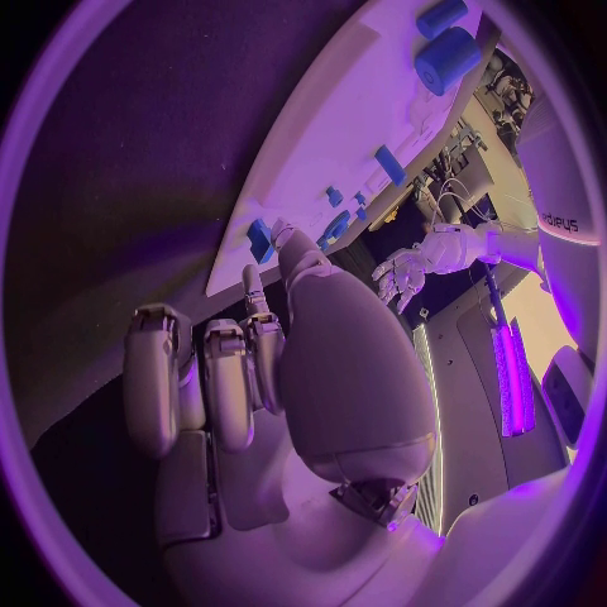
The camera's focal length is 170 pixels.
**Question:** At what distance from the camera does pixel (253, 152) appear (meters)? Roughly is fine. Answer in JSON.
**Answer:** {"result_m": 0.09}

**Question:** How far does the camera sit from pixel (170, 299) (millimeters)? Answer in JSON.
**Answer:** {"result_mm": 127}

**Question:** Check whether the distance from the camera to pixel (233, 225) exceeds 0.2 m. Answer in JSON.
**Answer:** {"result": false}

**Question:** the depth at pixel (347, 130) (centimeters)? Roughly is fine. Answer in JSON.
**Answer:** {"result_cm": 9}

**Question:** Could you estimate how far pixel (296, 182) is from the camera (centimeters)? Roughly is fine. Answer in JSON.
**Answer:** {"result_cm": 10}

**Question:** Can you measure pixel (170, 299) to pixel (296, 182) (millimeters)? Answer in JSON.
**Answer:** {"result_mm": 132}

